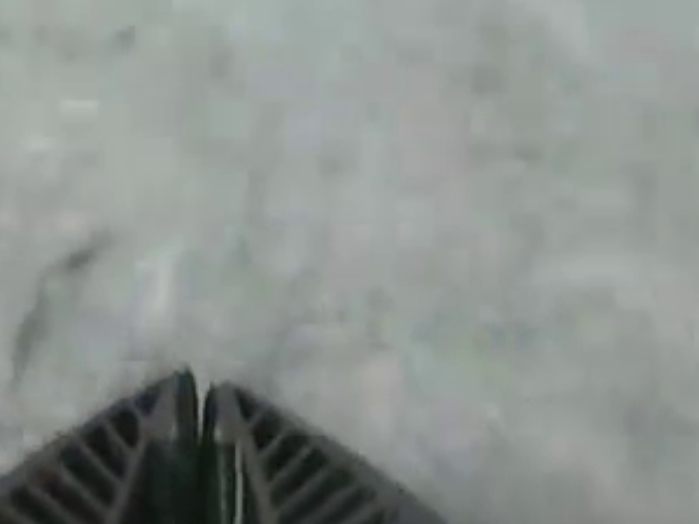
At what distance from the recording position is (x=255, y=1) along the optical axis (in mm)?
265

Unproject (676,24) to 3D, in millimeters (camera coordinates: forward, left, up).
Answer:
(281, -86, 63)

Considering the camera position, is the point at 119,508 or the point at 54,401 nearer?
the point at 119,508

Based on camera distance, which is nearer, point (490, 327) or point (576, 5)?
point (490, 327)

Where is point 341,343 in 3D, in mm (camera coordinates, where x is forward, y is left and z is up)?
(213, 2, -16)

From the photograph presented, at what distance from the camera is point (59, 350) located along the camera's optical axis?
0.666ft

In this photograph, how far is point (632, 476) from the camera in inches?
8.18

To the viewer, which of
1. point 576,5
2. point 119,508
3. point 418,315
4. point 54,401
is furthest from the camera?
point 576,5

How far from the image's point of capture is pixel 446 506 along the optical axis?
200 millimetres

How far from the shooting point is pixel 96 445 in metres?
0.113

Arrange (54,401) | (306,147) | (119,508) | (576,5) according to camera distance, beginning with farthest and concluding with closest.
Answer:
(576,5) → (306,147) → (54,401) → (119,508)

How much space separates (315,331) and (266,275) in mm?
16

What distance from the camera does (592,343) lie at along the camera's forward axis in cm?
22.2

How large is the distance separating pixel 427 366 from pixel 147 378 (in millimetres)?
56

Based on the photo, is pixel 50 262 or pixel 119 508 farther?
pixel 50 262

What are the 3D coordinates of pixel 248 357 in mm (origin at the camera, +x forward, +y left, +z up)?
(209, 20, -19)

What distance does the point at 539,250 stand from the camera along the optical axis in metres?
0.233

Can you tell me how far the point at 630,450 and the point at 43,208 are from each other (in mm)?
129

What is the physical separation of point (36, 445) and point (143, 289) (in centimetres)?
3.8

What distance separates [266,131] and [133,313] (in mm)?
57

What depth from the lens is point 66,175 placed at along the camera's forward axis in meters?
0.226

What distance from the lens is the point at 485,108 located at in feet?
0.835
